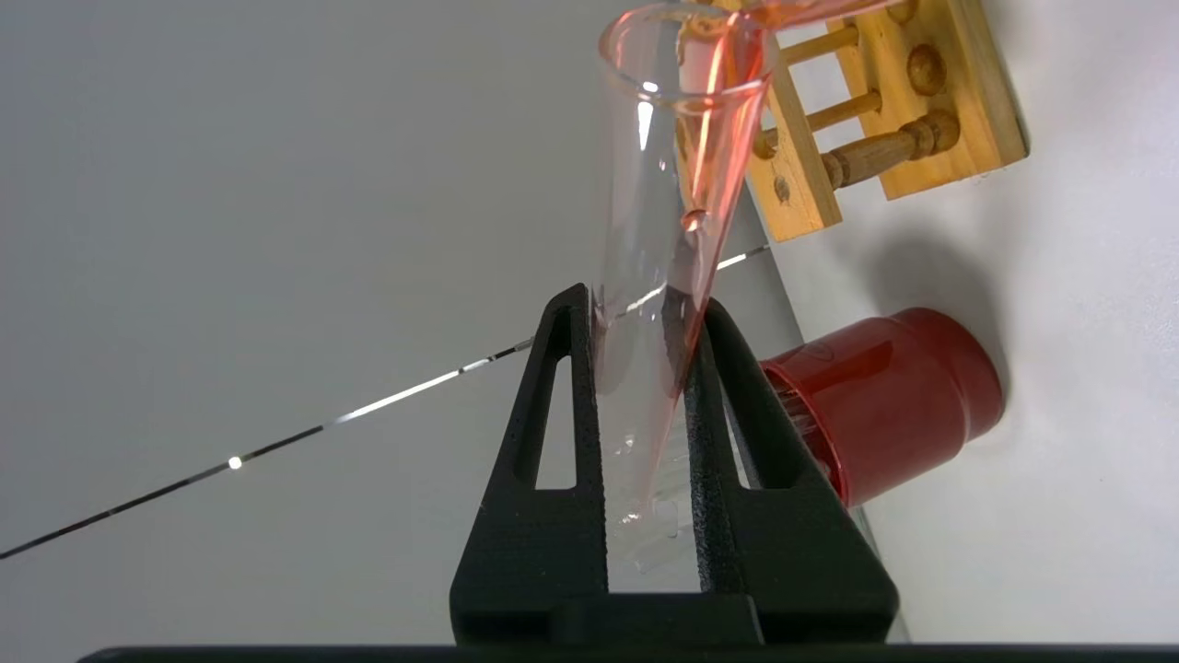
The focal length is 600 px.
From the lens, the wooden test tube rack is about twenty-three centimetres away.
